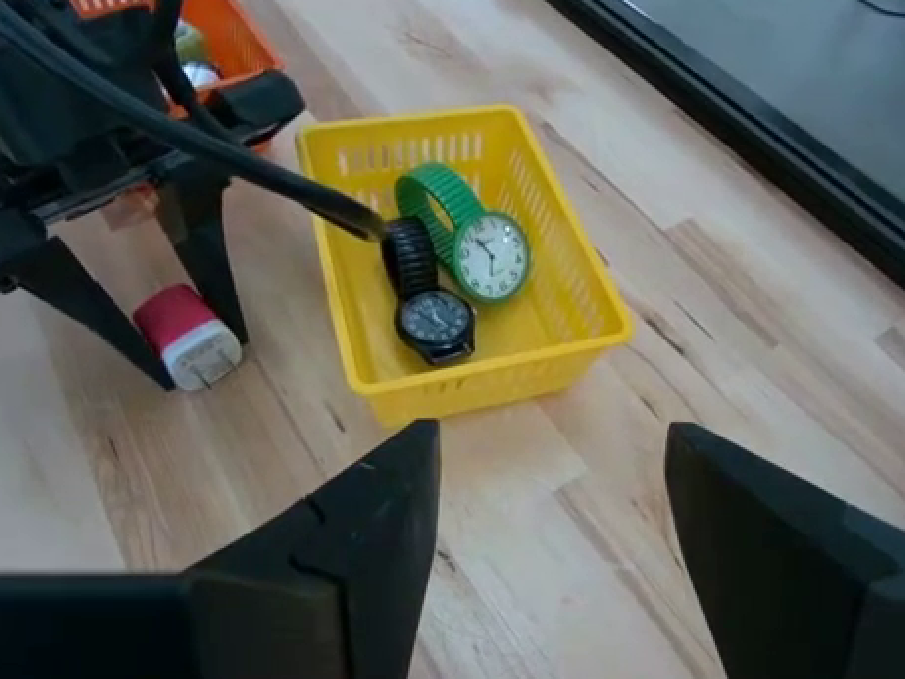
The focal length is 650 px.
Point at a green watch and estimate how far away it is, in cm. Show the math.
Location: (482, 244)
Endpoints: (417, 167), (518, 290)
Size in pixels = √((518 - 417)² + (290 - 167)²) = 159 px
Actual size ≈ 7.7 cm
Depth = focal length · actual size / size in pixels = 650 · 7.7 / 159 = 31.5 cm
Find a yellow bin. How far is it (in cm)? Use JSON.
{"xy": [355, 145], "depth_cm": 31.6}
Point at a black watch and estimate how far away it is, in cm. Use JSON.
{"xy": [434, 313], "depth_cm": 29.9}
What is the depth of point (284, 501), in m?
0.259
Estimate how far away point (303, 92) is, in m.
0.415
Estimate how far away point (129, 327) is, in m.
0.255
